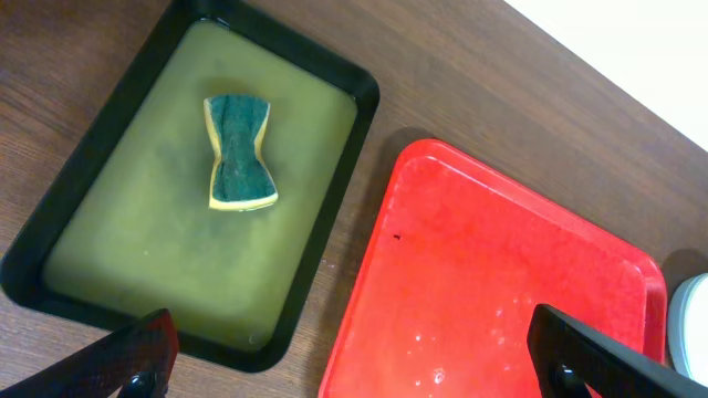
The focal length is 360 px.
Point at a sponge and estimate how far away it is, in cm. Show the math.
Location: (241, 189)
Edges: (237, 95), (243, 210)
Span in the image = sqrt((243 - 237)^2 + (210 - 95)^2) = 115 px
True span: about 9.5 cm
Distance = focal length * true span / span in the image = 360 * 9.5 / 115 = 29.7 cm
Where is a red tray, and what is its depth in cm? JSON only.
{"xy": [480, 252], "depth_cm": 39.0}
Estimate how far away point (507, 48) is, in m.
0.469
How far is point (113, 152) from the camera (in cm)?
27.7
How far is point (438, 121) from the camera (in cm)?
40.5
